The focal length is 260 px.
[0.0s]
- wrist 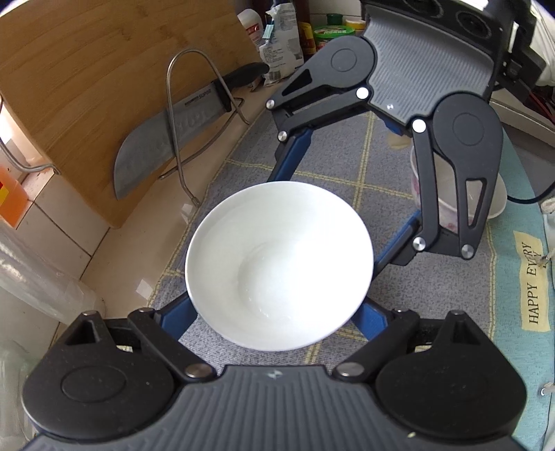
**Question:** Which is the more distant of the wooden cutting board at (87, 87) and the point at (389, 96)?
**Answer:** The wooden cutting board at (87, 87) is the farther one.

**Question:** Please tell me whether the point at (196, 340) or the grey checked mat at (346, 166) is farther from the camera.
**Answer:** My answer is the grey checked mat at (346, 166).

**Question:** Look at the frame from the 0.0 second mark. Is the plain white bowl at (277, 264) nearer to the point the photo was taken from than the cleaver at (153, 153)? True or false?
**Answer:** True

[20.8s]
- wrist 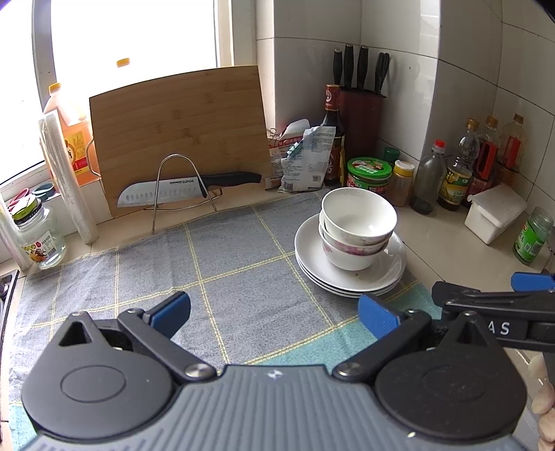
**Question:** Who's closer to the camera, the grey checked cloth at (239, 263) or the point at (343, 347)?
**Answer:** Pretty sure it's the point at (343, 347).

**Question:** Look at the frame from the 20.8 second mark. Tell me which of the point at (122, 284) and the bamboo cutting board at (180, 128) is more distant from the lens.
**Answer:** It would be the bamboo cutting board at (180, 128).

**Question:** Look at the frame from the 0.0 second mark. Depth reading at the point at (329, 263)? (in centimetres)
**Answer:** Approximately 15.8cm.

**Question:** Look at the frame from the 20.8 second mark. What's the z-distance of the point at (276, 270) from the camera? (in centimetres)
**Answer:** Somewhere near 41.7cm.

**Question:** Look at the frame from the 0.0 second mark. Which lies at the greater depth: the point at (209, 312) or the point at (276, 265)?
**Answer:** The point at (276, 265) is more distant.

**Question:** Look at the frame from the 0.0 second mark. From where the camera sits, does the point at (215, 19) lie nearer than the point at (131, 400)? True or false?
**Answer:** False

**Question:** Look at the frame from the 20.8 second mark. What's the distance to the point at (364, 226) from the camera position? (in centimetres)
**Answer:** Somewhere near 38.7cm.

